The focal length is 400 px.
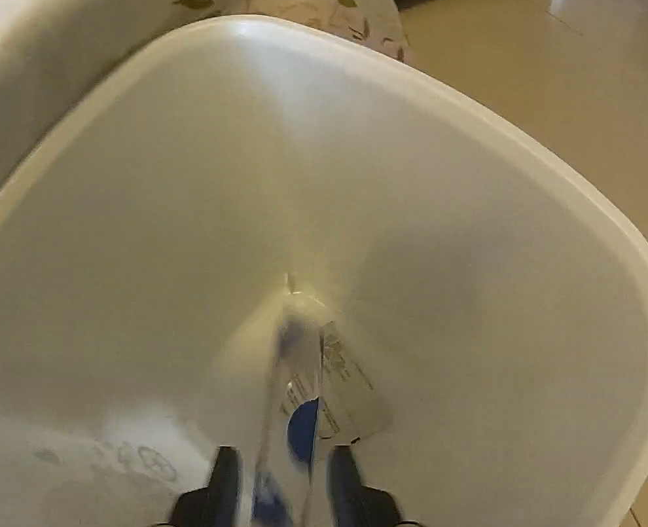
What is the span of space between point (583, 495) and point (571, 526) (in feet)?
0.03

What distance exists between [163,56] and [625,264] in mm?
173

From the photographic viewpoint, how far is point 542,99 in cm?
42.5

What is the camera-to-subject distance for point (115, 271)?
0.18m

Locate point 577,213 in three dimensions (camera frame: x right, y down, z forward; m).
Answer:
(0.074, -0.019, 0.102)

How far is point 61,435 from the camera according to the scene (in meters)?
0.17

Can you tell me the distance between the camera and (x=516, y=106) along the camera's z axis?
417 millimetres

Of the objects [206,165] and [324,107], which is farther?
[206,165]

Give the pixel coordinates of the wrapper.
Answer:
(303, 414)

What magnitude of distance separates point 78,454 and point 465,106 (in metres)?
0.24

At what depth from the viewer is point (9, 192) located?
11.4 centimetres

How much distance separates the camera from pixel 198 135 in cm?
17.1

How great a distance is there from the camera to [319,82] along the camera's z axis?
0.460 feet

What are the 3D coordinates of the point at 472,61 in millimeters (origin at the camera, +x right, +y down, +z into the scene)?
(193, -271, 453)

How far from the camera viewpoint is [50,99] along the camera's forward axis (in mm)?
111

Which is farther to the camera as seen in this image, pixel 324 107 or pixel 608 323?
pixel 324 107

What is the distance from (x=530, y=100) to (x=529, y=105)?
0.43 inches

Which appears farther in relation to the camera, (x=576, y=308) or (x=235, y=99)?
(x=235, y=99)
